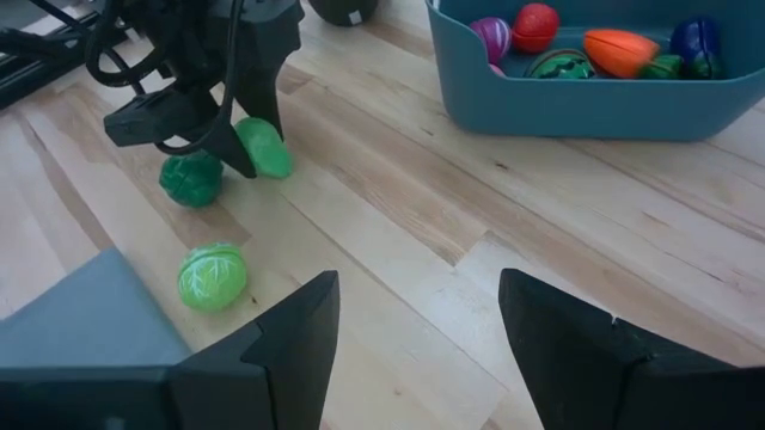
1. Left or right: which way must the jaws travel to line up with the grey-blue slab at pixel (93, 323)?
left
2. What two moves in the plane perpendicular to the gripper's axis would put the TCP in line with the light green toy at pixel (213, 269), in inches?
left 5.1 inches / down 2.9 inches
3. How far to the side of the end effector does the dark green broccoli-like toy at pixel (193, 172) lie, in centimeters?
left 17.3 centimeters
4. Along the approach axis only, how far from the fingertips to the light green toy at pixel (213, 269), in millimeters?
approximately 146 millimeters
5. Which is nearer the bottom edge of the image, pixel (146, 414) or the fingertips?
pixel (146, 414)
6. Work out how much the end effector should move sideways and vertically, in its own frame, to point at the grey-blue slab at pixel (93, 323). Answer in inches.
left 9.0 inches / down 4.7 inches
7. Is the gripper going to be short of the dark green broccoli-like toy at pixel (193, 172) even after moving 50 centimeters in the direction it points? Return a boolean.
false
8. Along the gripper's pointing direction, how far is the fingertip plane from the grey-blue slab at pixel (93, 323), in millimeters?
approximately 146 millimeters
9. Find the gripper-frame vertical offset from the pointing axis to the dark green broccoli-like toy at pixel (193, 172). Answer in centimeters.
down 2.4 centimeters
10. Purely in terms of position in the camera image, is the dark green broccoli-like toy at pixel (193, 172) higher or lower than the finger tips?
higher
